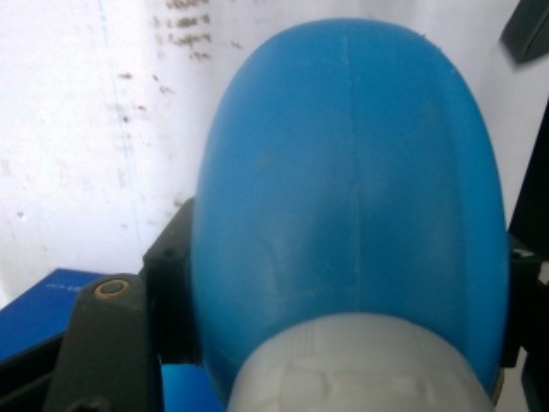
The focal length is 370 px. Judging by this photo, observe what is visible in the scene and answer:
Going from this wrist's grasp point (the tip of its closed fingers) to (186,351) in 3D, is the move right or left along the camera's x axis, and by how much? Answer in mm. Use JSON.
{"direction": "left", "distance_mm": 33}

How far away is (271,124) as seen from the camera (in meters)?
0.07

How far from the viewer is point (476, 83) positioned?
0.24 m

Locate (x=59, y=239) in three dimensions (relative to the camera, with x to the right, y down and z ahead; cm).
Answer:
(-19.7, 3.1, 34.7)

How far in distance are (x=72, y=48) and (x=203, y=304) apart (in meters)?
0.27

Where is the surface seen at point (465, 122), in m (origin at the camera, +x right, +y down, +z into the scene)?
(0.035, -0.015, 0.067)

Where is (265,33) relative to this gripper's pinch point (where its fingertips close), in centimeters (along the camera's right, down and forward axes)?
(-2.0, -12.1, 13.2)

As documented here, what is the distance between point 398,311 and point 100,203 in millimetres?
310

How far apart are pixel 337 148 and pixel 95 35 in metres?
0.27

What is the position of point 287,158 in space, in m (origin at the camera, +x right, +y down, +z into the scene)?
(0.002, -0.009, 0.068)

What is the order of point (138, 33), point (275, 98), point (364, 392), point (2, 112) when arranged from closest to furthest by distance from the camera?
point (364, 392) < point (275, 98) < point (138, 33) < point (2, 112)

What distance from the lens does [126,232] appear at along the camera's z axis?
33.0 centimetres

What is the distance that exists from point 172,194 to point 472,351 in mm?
272

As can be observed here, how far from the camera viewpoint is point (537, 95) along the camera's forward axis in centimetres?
23.2

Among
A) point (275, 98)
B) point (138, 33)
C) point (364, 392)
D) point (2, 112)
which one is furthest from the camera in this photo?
point (2, 112)

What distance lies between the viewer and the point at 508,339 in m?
0.07

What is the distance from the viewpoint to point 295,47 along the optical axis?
0.07 metres

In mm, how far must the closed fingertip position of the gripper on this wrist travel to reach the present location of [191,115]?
195

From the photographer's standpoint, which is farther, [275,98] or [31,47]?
[31,47]

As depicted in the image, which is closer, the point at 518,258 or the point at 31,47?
the point at 518,258

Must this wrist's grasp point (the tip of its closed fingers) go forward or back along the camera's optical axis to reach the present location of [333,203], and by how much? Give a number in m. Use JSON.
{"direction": "back", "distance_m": 0.048}

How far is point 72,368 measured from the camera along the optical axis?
0.182 ft

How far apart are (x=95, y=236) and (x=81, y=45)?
0.16m

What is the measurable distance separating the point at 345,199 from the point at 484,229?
25 mm

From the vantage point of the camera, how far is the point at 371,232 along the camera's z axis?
6.4 cm

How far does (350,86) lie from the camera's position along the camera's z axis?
0.228 ft

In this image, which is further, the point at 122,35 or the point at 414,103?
the point at 122,35
